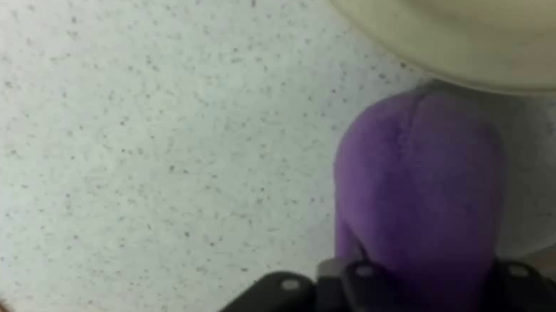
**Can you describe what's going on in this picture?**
A rounded purple object sits by the dark gripper parts at the bottom of the view, over a pale speckled surface. Part of a cream-colored round item with a curved rim shows at the top right. The picture is a bit blurry.

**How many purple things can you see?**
Just one.

**Depth reading at the point at (299, 58)?**
7.1 inches

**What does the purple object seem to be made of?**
Soft, plush-looking fabric.

**Say how far the spot at pixel (421, 169) is from the point at (8, 199).**
6.6 inches

**which one is more distant the point at (512, 161) or the spot at pixel (421, 169)**
The point at (512, 161)

